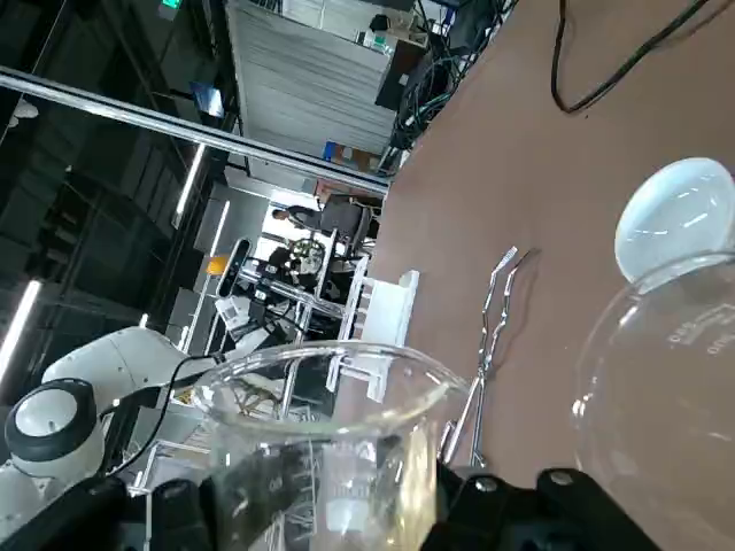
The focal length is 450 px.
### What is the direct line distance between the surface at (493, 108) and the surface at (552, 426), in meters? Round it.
0.45 m.

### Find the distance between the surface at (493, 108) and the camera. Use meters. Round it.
0.60 m.

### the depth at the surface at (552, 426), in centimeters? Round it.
30 cm.

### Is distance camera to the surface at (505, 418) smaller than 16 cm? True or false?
False.

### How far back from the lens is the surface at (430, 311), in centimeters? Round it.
64 cm.

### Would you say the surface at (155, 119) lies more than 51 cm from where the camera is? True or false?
True.

